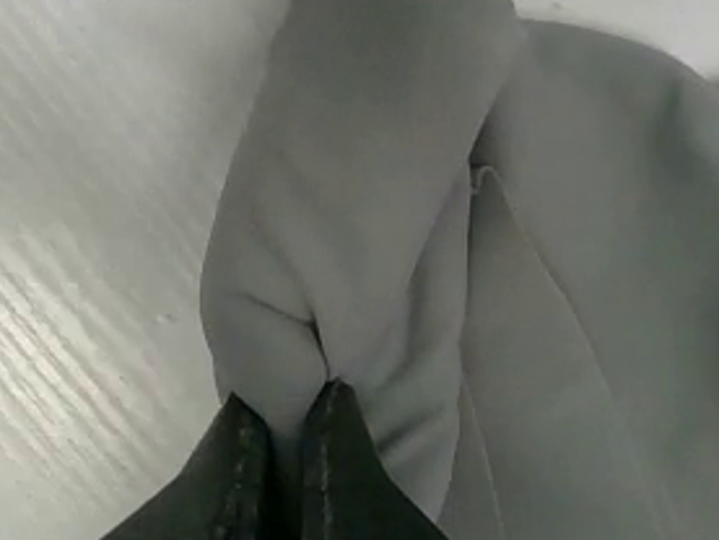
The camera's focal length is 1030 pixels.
(1) How far does the camera sit from the spot at pixel column 341, row 188 (metres)? A rough figure will do. Digits only.
Solution: 0.14
(2) Report the point-to-point distance between the spot at pixel column 707, row 382 and the spot at pixel column 341, row 188. Give it in metres. A rough figure will do. Digits only.
Solution: 0.07
(3) How far is the spot at pixel column 707, row 382 from me, looking through this camera (metres)? A rough figure will do. Digits only.
Solution: 0.16
(4) What distance is there between the spot at pixel column 499, row 266 and the spot at pixel column 494, row 138 (metres)? A rough figure will do. Digits only.
Solution: 0.02
(5) what is distance of the spot at pixel column 499, row 266 to the camera
Give it in metres. A rough figure will do. Digits only.
Solution: 0.16
(6) How far is the spot at pixel column 554, row 388 from where the picture was taken (metres)? A rough figure will do. Digits only.
Solution: 0.16
